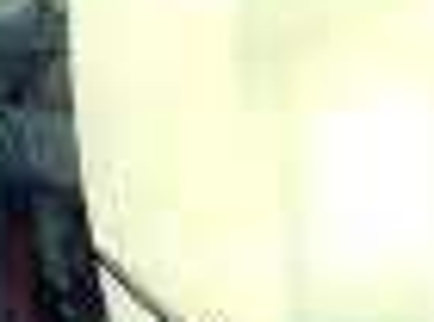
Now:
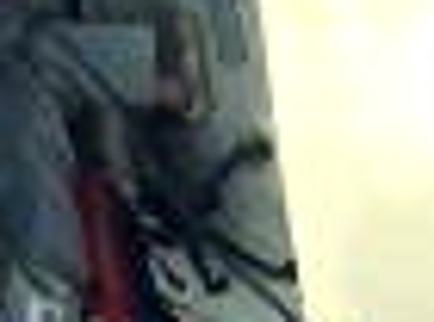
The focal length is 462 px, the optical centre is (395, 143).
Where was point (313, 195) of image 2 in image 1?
[91, 109]
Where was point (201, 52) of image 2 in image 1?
hidden
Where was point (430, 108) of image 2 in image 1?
[136, 32]
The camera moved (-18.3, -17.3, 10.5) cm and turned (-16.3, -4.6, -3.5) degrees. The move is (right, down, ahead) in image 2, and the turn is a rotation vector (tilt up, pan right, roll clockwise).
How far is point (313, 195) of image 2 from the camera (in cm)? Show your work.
Match in image 1: (91, 109)
Lens distortion: too large to triangulate
Depth ≈ 24.4 cm
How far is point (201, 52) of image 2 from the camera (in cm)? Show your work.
Match in image 1: hidden, so can't triangulate
Depth ≈ 123.2 cm
